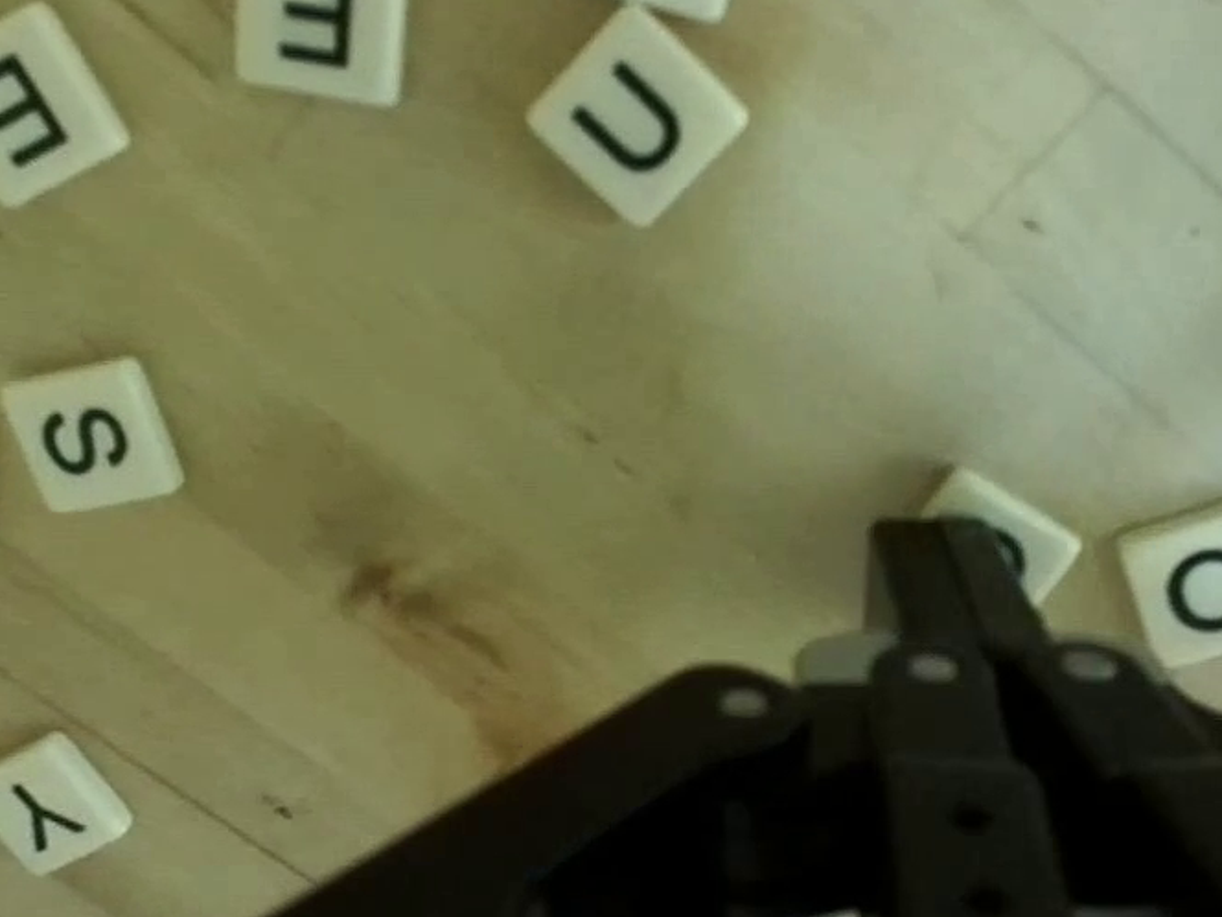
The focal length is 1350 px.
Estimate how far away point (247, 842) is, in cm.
20.5
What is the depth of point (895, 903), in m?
0.088
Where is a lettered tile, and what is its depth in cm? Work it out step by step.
Location: (634, 115)
Endpoints: (576, 58), (699, 175)
Size in the image = √((699 − 576)² + (175 − 58)²) = 170 px
Physical size ≈ 1.9 cm
Distance from the camera = focal length × physical size ÷ size in the image = 1350 × 1.9 ÷ 170 = 15.1 cm
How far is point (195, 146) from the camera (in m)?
0.164
